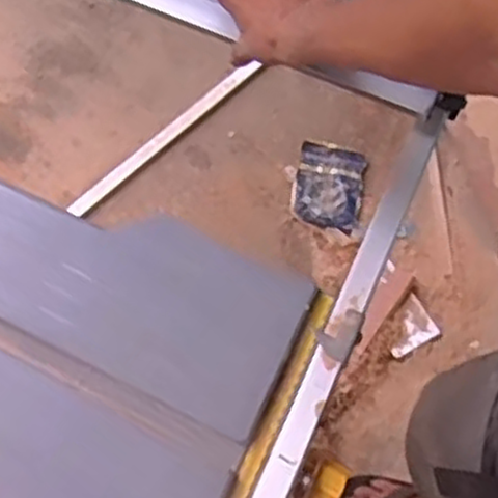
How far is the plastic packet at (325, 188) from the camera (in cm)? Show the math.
Edge pixels: (337, 146), (320, 228)
Actual span ≈ 17.2 cm
Span in the image = √((337 - 320)² + (228 - 146)²) = 84 px
Focal length ≈ 800 px
Depth = focal length · actual span / span in the image = 800 · 17.2 / 84 = 163.8 cm
